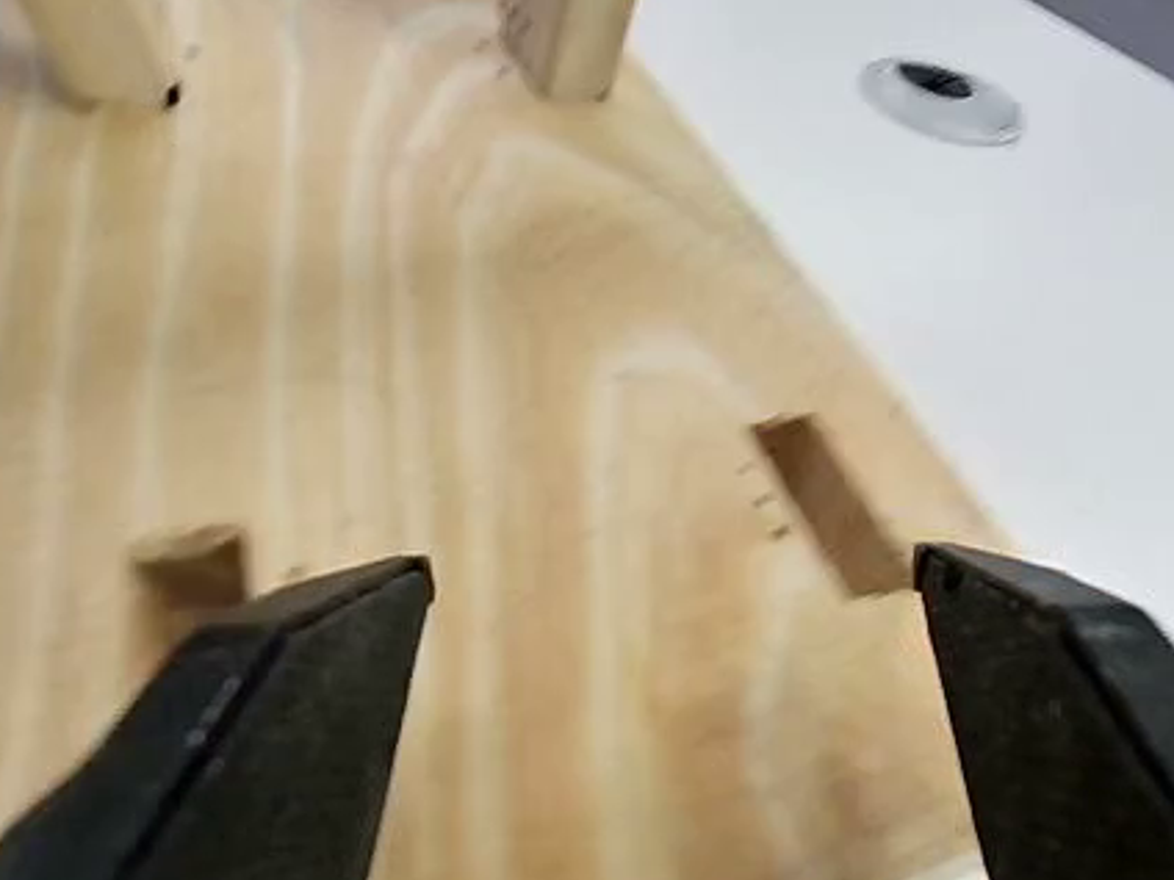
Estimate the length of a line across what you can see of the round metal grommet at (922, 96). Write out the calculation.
Actual span ≈ 6.6 cm
Edge pixels: (861, 76), (1019, 128)
Span in pixels = √((1019 - 861)² + (128 - 76)²) = 166 px
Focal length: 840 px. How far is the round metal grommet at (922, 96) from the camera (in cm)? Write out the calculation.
Distance = focal length · actual span / span in pixels = 840 · 6.6 / 166 = 33.4 cm
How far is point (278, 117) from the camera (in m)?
0.18
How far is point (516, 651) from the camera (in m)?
0.11
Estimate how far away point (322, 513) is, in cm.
12.2
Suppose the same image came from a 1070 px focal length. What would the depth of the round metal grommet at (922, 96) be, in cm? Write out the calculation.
Distance = focal length · actual span / span in pixels = 1070 · 6.6 / 166 = 42.5 cm
